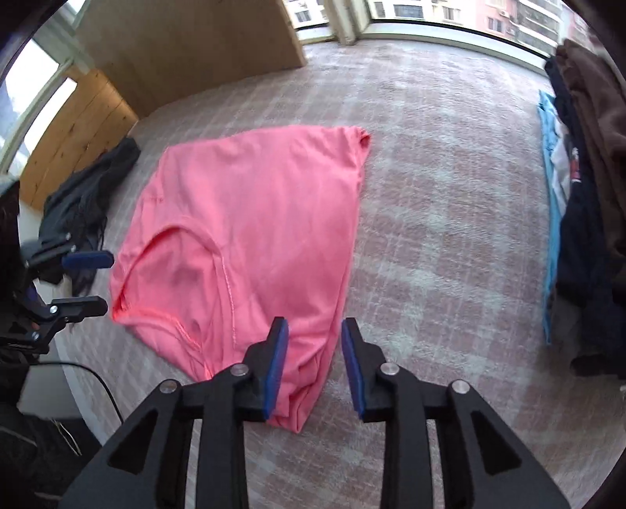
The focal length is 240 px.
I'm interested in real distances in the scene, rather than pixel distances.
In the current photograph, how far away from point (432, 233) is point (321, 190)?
0.094m

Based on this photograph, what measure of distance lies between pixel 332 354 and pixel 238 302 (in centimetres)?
8.2

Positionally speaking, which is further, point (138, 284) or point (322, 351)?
point (138, 284)

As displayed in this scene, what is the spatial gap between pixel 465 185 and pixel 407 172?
53 mm

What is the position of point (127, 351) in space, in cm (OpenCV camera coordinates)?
(-25.0, 11.8, 24.0)

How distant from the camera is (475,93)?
19.3cm

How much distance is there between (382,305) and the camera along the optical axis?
0.164 m

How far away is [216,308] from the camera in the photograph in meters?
0.186

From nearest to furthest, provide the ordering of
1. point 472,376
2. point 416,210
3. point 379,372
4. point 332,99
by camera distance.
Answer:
point 379,372 < point 472,376 < point 416,210 < point 332,99

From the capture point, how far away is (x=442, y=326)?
144 millimetres

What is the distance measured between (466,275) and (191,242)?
0.789 feet

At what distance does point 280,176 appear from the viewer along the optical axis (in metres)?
0.206

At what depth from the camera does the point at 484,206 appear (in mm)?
157

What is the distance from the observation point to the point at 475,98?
19.0 cm

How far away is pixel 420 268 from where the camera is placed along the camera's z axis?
0.532ft

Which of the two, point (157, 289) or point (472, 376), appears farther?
point (157, 289)

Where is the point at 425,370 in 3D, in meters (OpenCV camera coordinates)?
(0.075, 0.071, 0.139)
